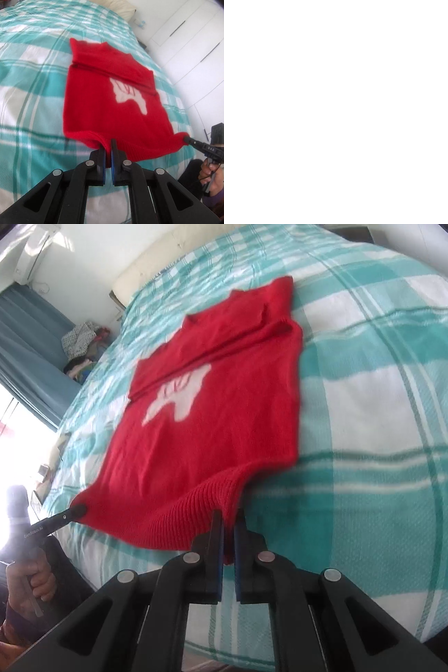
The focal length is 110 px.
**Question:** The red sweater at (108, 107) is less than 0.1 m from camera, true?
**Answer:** No

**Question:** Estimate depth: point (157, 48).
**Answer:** 1.500 m

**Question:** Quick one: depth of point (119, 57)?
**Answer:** 0.391 m

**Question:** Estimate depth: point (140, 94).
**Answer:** 0.325 m

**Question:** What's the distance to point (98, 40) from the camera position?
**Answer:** 0.393 m

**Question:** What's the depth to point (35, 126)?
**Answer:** 0.127 m

